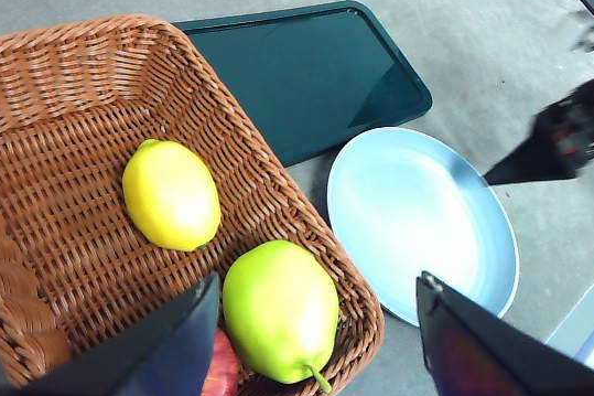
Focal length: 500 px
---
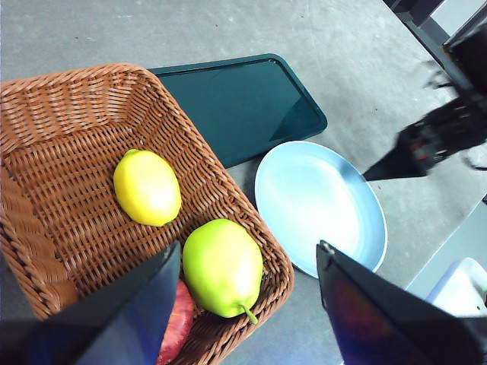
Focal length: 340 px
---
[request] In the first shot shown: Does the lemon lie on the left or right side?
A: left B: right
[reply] A
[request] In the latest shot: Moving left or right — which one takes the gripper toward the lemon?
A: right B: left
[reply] B
